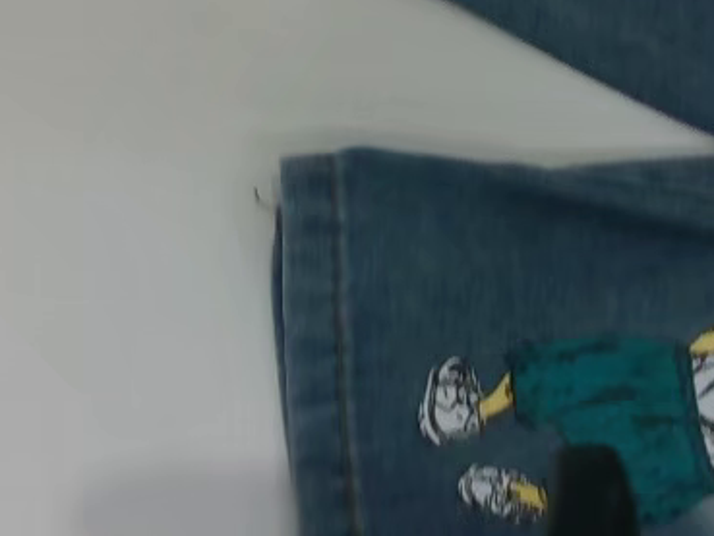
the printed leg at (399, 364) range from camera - 343 mm.
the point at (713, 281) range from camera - 362 mm.
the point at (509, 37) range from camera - 381 mm.
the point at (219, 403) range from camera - 336 mm.
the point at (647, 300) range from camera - 358 mm.
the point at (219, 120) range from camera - 361 mm.
